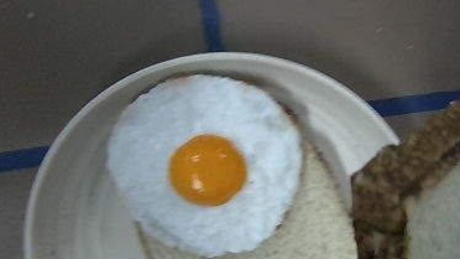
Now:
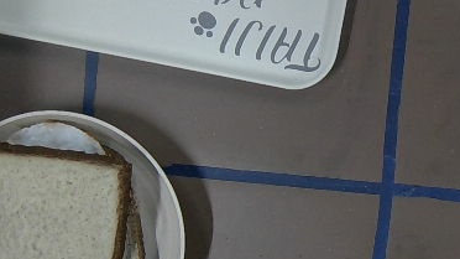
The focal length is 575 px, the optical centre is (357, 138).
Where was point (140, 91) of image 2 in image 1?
[289, 5]
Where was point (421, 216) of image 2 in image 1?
out of view
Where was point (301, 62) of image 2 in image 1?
out of view
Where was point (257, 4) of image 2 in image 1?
out of view
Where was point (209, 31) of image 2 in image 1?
out of view
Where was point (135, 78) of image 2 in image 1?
out of view
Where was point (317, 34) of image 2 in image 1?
out of view
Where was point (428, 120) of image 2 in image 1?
out of view
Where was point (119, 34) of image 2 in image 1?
out of view
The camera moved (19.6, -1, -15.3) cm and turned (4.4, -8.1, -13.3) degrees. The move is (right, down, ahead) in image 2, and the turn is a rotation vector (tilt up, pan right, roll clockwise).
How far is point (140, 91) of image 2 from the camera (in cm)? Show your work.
Match in image 1: (289, 5)
Lens distortion: small
Corrected for the turn = (289, 5) rotated by (-4.4, 8.1, 13.3) degrees = (397, 48)
Shift in x = 397 - 140 = 257 px
Pixels from centre = 397 - 357 = 40 px
Depth = (focal length · move right - pixels from centre · move ahead) / shift = (575 · 19.6 - 40 · (-15.3)) / 257 = (11270 - (-612)) / 257 = 11882 / 257 = 46.2 cm
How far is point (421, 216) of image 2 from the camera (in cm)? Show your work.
Match in image 1: out of view, so can't triangulate
Depth by eye ≈ 46.4 cm
